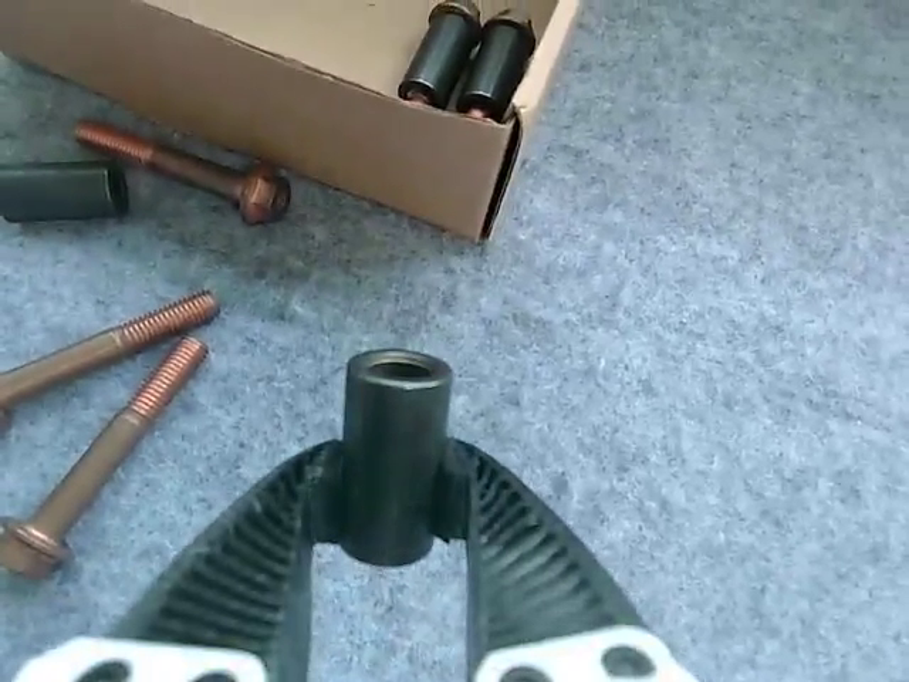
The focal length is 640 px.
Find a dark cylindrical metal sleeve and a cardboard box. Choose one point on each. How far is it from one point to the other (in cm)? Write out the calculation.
Dark cylindrical metal sleeve: pixel (399, 390), depth ≈ 10.9 cm
Cardboard box: pixel (281, 81), depth ≈ 17.7 cm
Difference in the image plane ≈ 8.9 cm
Depth difference = 17.7 - 10.9 = 6.8 cm
Distance = √(difference in the image plane² + depth difference²) = √(8.9² + 6.8²) = 11.2 cm
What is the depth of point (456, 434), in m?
0.20
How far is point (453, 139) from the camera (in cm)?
17.4
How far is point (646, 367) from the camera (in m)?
0.21
